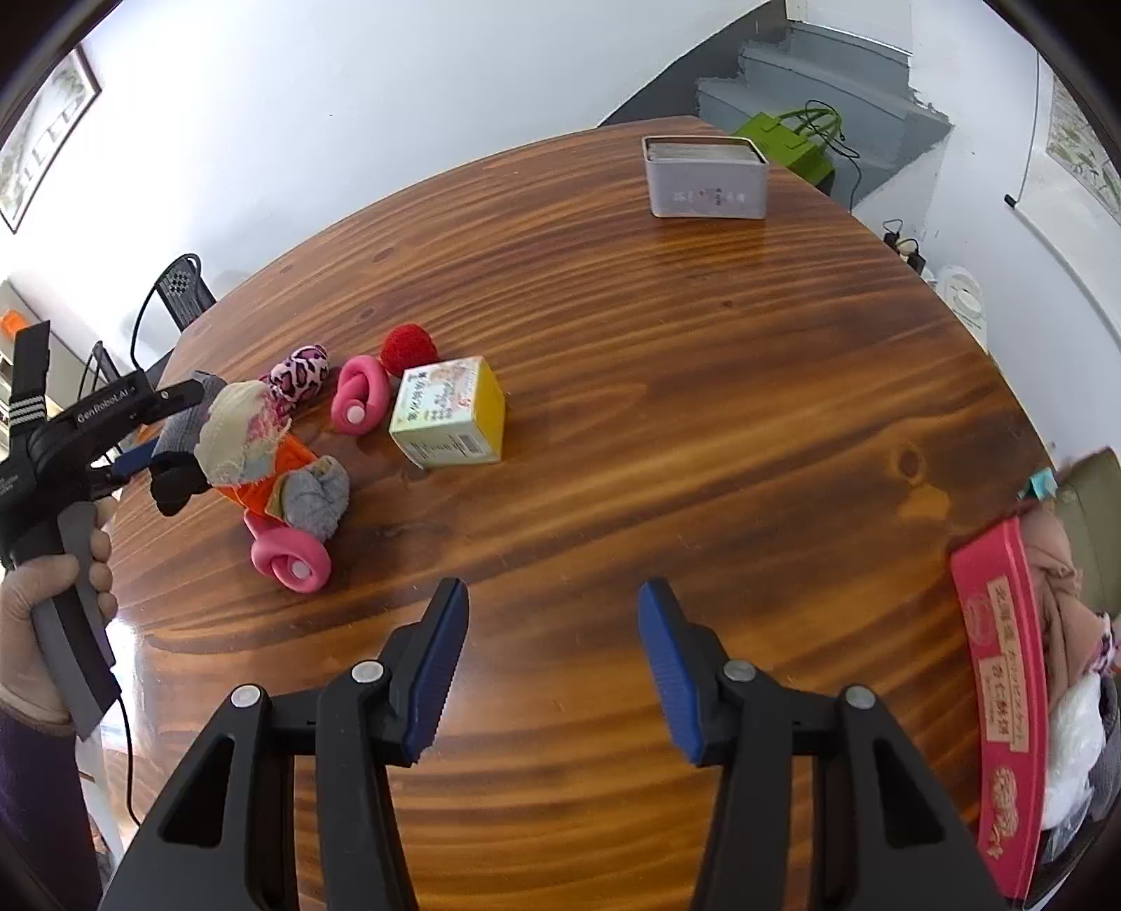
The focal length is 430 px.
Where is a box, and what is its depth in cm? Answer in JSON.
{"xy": [449, 413], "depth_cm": 21.4}
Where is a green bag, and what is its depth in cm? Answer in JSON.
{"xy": [788, 146], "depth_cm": 70.2}
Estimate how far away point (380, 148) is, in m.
1.248
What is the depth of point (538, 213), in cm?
37.5
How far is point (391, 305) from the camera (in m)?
0.354
